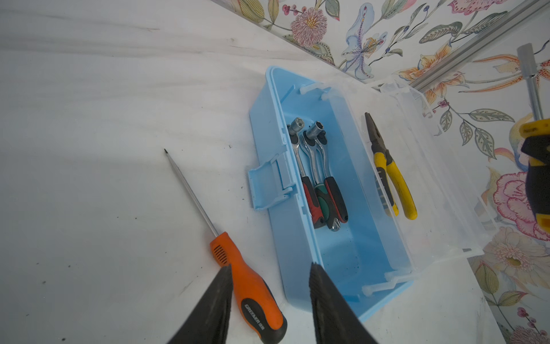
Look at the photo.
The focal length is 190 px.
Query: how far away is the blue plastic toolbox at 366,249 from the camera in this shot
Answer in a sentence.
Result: The blue plastic toolbox at 366,249 sits 26.8 cm from the camera.
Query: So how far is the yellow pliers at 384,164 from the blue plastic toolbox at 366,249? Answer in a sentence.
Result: In the real scene, the yellow pliers at 384,164 and the blue plastic toolbox at 366,249 are separated by 11.3 cm, point to point.
